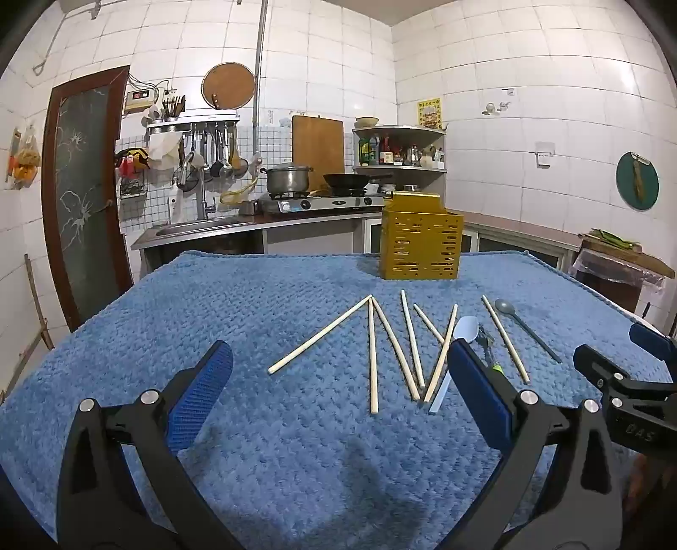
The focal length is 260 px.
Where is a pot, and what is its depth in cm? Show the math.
Pixel: (287, 176)
Opposite edges: (266, 180), (308, 176)
Span in pixels = √((308 - 266)² + (180 - 176)²) = 42 px
Actual span ≈ 23.2 cm
Distance = focal length × actual span / span in pixels = 260 × 23.2 / 42 = 143.6 cm
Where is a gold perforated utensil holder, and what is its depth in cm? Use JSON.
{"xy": [422, 233], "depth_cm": 46.0}
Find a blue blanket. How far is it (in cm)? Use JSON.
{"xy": [292, 461], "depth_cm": 14.8}
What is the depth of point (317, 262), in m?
0.590
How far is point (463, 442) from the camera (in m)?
0.153
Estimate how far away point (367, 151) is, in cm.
194.1
